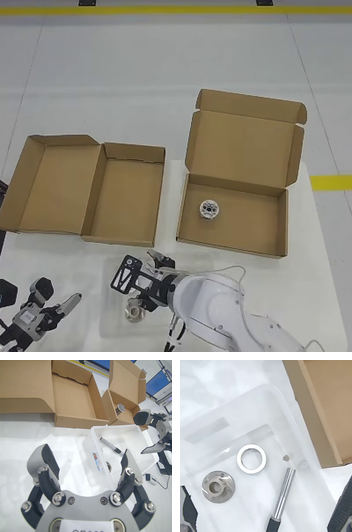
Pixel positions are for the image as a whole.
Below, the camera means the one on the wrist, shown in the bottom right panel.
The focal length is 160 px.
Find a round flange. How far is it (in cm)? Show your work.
Pixel: (228, 485)
Endpoints: (201, 487), (235, 487)
Span in pixels = 235 - 201 = 34 px
Actual span ~ 5.4 cm
Depth = focal length * actual span / span in pixels = 160 * 5.4 / 34 = 25.4 cm
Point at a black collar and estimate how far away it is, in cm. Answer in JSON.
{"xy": [272, 528], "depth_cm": 26.4}
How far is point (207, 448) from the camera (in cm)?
27.7
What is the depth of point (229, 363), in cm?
27.9
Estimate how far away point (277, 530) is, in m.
0.267
